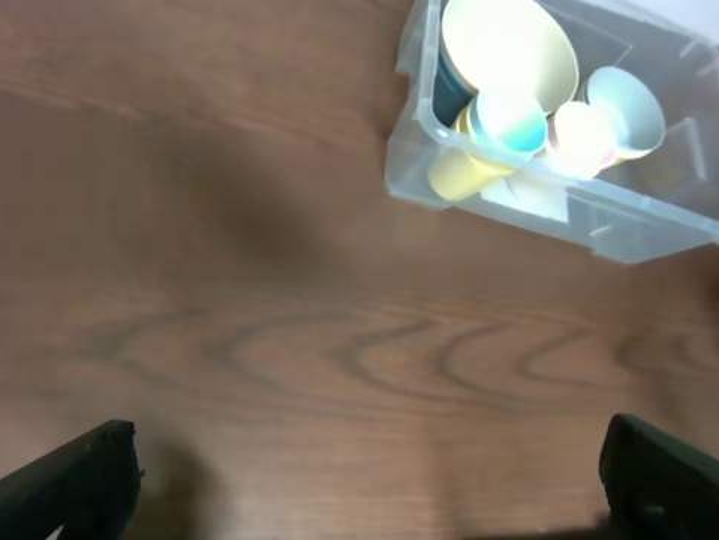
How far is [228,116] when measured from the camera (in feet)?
1.600

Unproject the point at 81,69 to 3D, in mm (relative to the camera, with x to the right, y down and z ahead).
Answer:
(-261, -188, 453)

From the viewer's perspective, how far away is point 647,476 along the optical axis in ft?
0.225

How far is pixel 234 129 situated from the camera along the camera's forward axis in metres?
0.485

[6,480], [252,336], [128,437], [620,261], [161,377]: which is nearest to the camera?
[6,480]

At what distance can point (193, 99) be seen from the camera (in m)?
0.481

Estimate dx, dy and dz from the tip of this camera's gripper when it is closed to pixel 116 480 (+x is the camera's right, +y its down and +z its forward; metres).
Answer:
(-0.044, 0.005, -0.007)

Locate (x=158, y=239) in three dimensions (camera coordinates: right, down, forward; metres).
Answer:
(-0.177, -0.027, 0.426)

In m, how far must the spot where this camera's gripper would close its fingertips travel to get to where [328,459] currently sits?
0.346

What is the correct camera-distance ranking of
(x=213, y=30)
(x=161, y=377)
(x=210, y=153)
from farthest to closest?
(x=213, y=30), (x=210, y=153), (x=161, y=377)

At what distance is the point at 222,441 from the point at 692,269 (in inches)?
24.62

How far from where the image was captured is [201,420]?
39.3 cm

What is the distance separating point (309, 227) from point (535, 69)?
0.328 metres

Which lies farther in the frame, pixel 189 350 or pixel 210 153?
pixel 210 153

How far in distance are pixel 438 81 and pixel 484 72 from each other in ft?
0.364

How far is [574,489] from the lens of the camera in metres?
0.483

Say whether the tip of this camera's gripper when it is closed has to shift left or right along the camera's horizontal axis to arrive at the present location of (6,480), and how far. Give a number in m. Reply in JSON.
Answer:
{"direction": "left", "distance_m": 0.050}

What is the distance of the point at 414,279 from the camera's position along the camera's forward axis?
49.8 cm

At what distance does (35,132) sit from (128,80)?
0.321ft

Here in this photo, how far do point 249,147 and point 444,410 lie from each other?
0.319 meters

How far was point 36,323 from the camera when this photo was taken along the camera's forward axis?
37.5 centimetres

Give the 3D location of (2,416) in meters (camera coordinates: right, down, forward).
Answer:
(-0.260, 0.106, 0.350)

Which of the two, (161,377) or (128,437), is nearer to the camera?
(128,437)

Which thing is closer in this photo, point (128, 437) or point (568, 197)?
point (128, 437)

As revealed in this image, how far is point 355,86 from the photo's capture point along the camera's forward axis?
1.811ft

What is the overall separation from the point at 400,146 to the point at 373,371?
21.9 cm

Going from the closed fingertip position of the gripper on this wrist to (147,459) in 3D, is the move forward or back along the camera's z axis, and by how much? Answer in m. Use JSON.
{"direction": "forward", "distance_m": 0.276}
